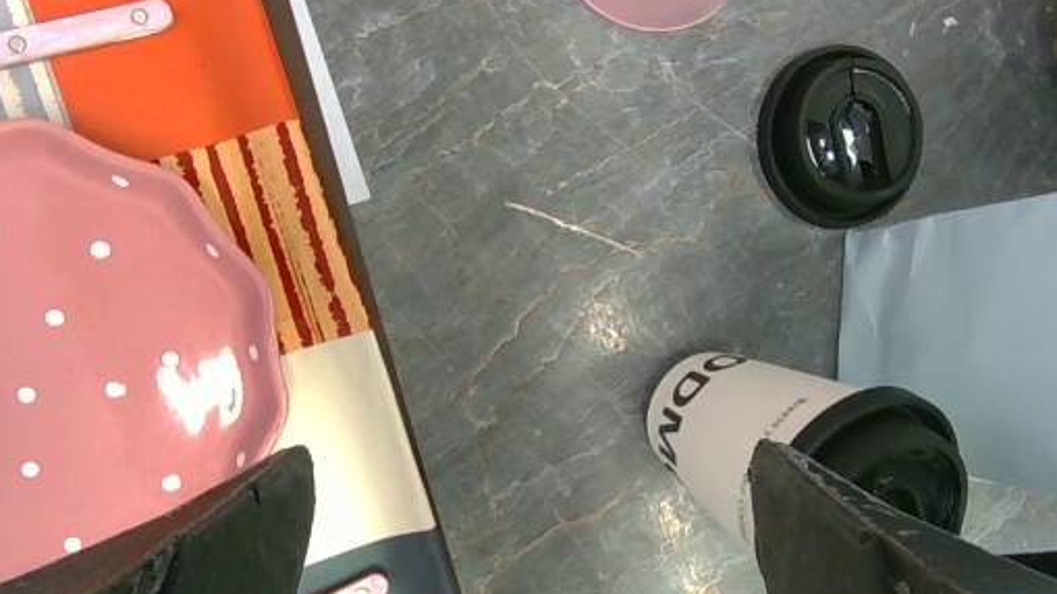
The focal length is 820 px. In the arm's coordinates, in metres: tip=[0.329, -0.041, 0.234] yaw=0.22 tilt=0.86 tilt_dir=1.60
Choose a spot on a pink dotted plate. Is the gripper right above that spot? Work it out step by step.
Pink dotted plate: pixel (30, 356)
Where the gripper would land: (430, 379)
Offset right in the picture ≈ -0.158 m
Offset up in the picture ≈ 0.012 m
Picture right, in the arm's axes = (cos(yaw), sin(yaw)) = (cos(0.22), sin(0.22)) = (0.976, 0.218)
Picture up, in the arm's axes = (-sin(yaw), cos(yaw)) = (-0.218, 0.976)
Move = offset right × picture right + offset up × picture up = -0.158 × (0.976, 0.218) + 0.012 × (-0.218, 0.976) = (-0.157, -0.023) m
Target = tip + move = (0.329, -0.041) + (-0.157, -0.023) = (0.172, -0.064) m
Length of the move = √((-0.157)² + (-0.023)²) = 0.159 m
Lined up (within 0.02 m)? 0.159 ≥ 0.02, so no
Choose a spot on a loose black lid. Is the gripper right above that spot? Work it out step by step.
Loose black lid: pixel (839, 133)
Where the gripper would land: (430, 379)
Offset right in the picture ≈ 0.194 m
Offset up in the picture ≈ 0.115 m
Picture right, in the arm's axes = (cos(yaw), sin(yaw)) = (cos(0.22), sin(0.22)) = (0.976, 0.218)
Picture up, in the arm's axes = (-sin(yaw), cos(yaw)) = (-0.218, 0.976)
Move = offset right × picture right + offset up × picture up = 0.194 × (0.976, 0.218) + 0.115 × (-0.218, 0.976) = (0.164, 0.155) m
Target = tip + move = (0.329, -0.041) + (0.164, 0.155) = (0.493, 0.114) m
Length of the move = √(0.164² + 0.155²) = 0.226 m
Lined up (within 0.02 m)? 0.226 ≥ 0.02, so no
